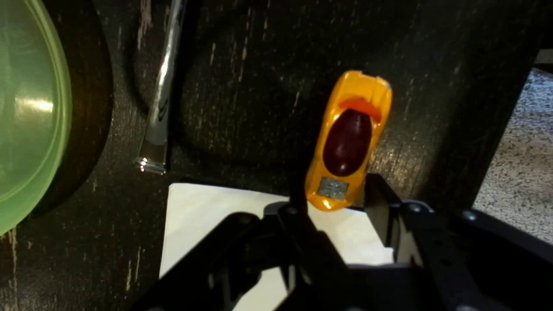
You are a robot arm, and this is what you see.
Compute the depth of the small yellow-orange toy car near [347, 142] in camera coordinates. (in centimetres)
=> The camera is 14.3 cm from the small yellow-orange toy car near [347, 142].
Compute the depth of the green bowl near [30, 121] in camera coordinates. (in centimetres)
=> The camera is 16.4 cm from the green bowl near [30, 121].
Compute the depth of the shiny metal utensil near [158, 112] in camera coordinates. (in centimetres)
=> The camera is 16.3 cm from the shiny metal utensil near [158, 112].
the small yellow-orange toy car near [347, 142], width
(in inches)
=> Approximately 1.0 in.
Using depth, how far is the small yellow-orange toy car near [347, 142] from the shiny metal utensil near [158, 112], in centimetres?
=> Best guess: 9.6 cm.
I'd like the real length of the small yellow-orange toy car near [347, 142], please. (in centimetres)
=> Looks like 6.6 cm.
